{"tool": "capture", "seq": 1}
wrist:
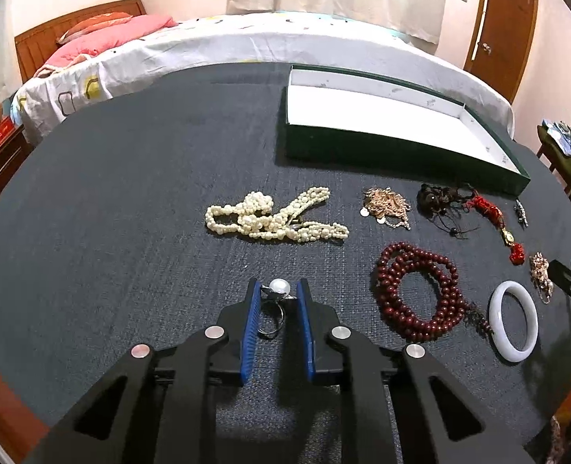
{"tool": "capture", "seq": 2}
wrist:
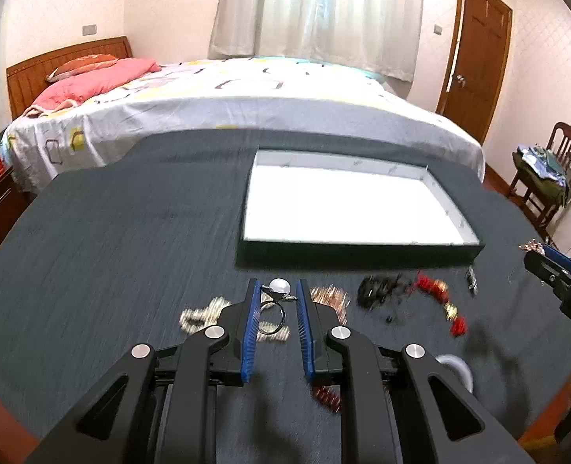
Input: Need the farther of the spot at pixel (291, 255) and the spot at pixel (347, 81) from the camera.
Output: spot at pixel (347, 81)
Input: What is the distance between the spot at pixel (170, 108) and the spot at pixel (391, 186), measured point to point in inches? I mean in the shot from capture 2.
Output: 23.4
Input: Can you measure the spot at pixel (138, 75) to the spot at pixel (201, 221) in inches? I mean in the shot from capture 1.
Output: 26.2
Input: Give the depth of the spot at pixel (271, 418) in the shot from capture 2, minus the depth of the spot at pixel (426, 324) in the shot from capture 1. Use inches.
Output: 1.2
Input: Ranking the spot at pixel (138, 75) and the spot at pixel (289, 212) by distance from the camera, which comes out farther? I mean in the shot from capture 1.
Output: spot at pixel (138, 75)
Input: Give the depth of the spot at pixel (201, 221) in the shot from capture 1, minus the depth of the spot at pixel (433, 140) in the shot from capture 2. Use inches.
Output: -16.8
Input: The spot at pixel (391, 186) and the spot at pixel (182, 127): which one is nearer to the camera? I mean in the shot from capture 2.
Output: spot at pixel (391, 186)
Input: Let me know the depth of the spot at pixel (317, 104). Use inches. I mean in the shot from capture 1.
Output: 11.3
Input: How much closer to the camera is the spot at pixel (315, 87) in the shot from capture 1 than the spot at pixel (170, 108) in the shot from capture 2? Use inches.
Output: 9.0
